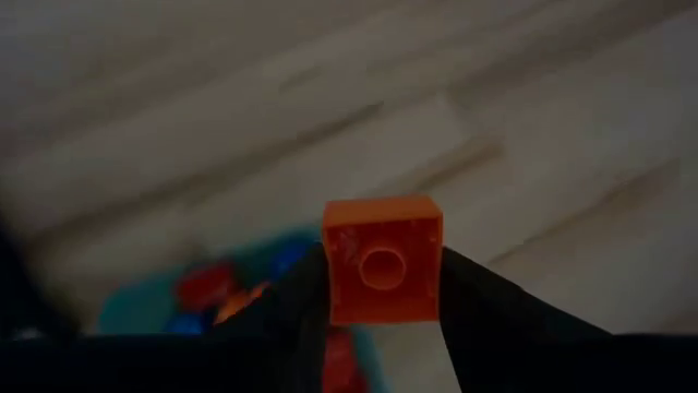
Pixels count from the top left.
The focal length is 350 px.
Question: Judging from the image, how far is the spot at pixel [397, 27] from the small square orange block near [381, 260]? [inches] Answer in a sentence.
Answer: The distance of the spot at pixel [397, 27] from the small square orange block near [381, 260] is about 8.7 inches.

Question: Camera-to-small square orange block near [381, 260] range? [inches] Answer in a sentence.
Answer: Seen from the camera, the small square orange block near [381, 260] lies at a depth of 3.6 inches.

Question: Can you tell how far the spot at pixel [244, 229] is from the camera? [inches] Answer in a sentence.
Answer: Measured from the camera, the spot at pixel [244, 229] is 9.6 inches away.

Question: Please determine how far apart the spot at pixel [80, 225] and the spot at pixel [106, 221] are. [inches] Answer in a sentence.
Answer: distance from the spot at pixel [80, 225] to the spot at pixel [106, 221] is roughly 0.6 inches

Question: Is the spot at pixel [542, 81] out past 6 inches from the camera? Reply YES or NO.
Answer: YES

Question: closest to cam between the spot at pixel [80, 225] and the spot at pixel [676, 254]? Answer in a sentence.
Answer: When the spot at pixel [80, 225] and the spot at pixel [676, 254] are compared by distance to the camera, the closer is the spot at pixel [80, 225].

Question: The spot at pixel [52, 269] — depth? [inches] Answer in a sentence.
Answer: In camera coordinates, the spot at pixel [52, 269] has a depth of 8.9 inches.

